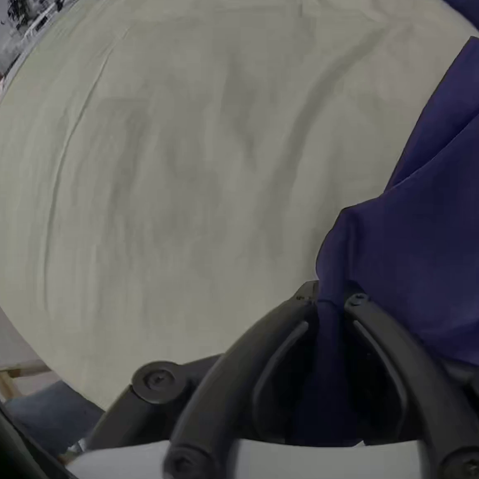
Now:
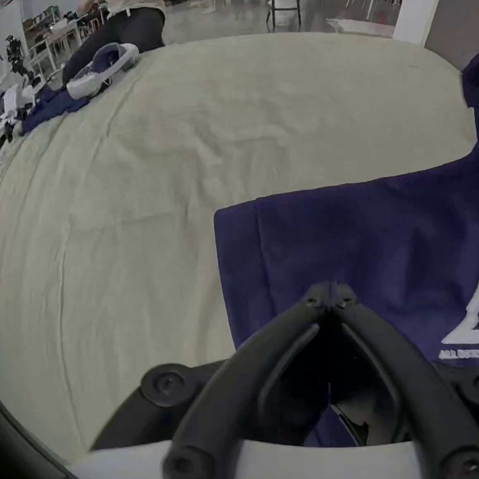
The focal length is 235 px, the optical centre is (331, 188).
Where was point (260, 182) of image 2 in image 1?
[387, 8]
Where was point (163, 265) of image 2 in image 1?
[256, 46]
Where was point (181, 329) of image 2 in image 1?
[264, 114]
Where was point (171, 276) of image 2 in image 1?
[265, 57]
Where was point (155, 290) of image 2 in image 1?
[235, 69]
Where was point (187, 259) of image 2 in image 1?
[293, 44]
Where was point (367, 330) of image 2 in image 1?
on the gripper
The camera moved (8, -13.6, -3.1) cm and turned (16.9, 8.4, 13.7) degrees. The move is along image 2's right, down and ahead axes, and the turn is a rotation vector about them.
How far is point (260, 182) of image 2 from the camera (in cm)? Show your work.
Match in image 1: (387, 8)
Lens distortion: too large to triangulate
Depth ≈ 30.8 cm
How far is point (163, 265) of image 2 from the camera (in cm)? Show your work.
Match in image 1: (256, 46)
Lens distortion: too large to triangulate
Depth ≈ 21.6 cm
